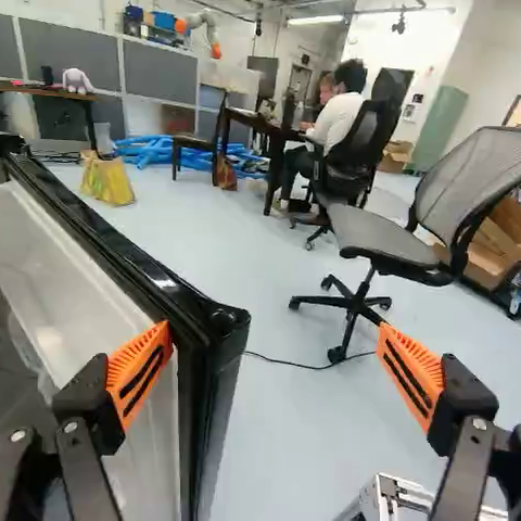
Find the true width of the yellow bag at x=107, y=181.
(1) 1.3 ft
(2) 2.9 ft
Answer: (1)
